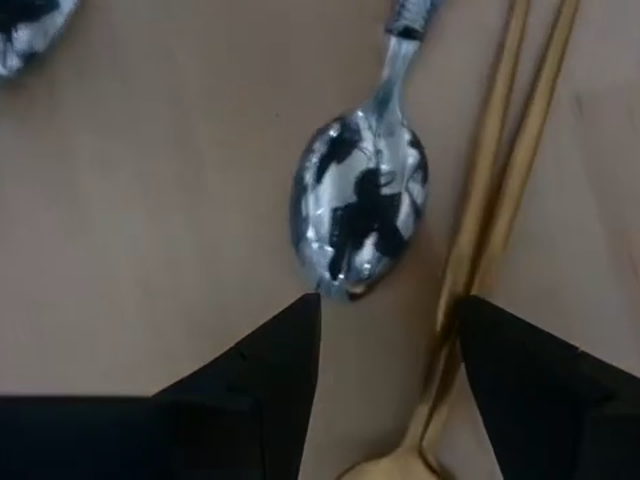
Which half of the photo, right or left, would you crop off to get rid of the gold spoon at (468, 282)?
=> Right.
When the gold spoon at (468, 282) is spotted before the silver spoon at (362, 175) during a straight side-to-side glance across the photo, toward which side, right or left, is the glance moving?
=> Left.
